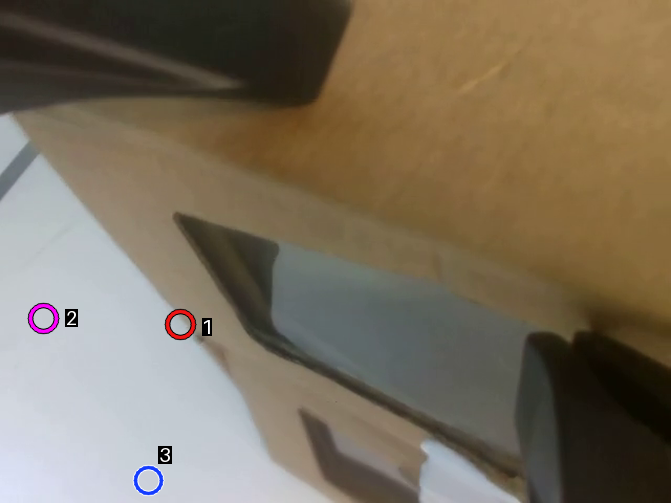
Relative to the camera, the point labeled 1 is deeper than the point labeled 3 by 7.8 cm.
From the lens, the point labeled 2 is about 54.3 cm away.
